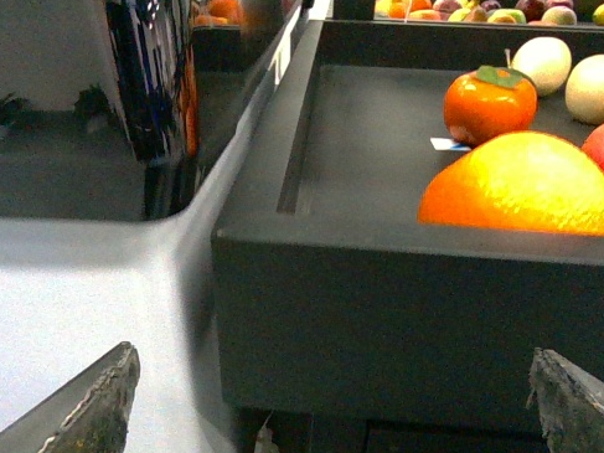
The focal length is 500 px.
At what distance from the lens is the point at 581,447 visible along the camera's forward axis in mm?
83

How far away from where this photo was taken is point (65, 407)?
0.074 m

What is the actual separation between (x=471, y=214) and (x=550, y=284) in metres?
0.052

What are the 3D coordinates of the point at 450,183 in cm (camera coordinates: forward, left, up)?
(22.8, -6.7, 1.9)

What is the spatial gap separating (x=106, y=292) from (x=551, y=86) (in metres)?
0.564

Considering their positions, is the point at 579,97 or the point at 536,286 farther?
the point at 579,97

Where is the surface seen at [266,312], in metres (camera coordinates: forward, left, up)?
(0.179, 0.013, -0.031)

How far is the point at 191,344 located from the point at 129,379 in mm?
122

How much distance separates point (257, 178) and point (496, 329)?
112 mm

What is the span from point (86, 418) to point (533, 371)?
3.37 inches

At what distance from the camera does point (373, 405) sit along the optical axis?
19.3cm

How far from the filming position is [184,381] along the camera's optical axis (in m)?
0.210

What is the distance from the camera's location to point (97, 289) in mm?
183

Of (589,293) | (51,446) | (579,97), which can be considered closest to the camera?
(51,446)

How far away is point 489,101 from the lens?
440 millimetres

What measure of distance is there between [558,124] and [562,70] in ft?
0.291

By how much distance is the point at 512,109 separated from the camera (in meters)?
0.441

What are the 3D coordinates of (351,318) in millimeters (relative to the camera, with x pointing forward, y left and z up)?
(177, -18, -33)

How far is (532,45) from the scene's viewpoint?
1.914 feet

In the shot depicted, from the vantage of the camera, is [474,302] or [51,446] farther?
[474,302]

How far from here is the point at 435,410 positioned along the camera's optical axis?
0.192 meters

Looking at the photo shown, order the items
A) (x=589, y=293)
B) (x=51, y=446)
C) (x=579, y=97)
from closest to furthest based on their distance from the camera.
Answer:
1. (x=51, y=446)
2. (x=589, y=293)
3. (x=579, y=97)

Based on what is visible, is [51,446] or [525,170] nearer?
[51,446]
